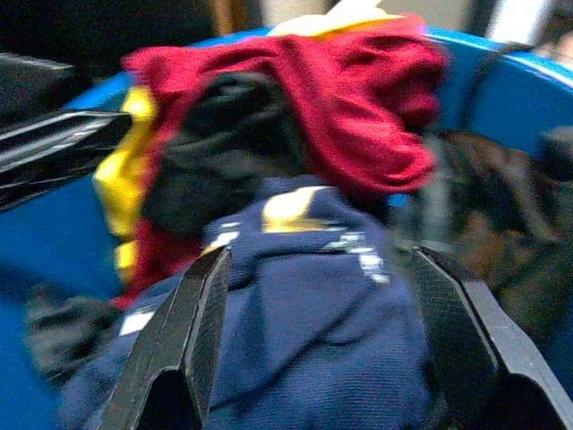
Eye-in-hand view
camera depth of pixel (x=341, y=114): 18.6 centimeters.
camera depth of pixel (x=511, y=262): 18.1 centimeters.
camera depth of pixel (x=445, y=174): 20.2 centimeters.
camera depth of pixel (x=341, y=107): 18.5 centimeters.
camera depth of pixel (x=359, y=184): 18.8 centimeters.
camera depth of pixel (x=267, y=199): 18.0 centimeters.
